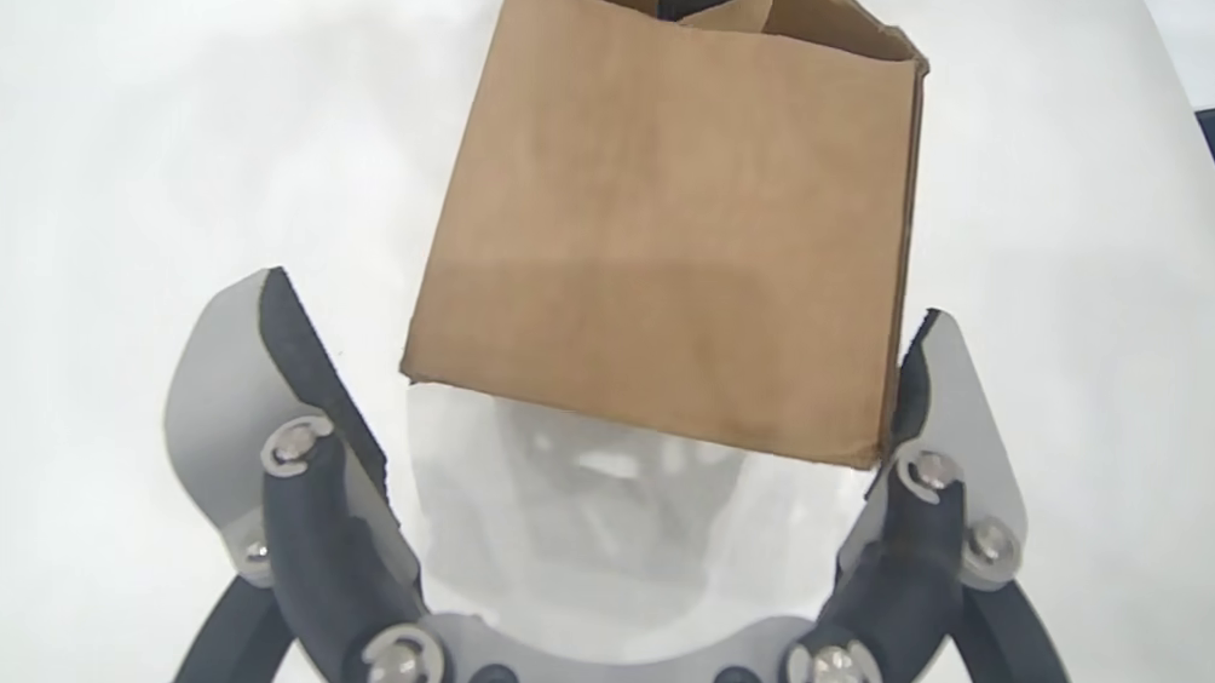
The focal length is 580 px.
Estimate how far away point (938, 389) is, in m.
0.099
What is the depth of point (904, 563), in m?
0.072
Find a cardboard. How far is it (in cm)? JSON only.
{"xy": [675, 224], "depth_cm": 9.7}
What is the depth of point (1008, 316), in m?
0.181
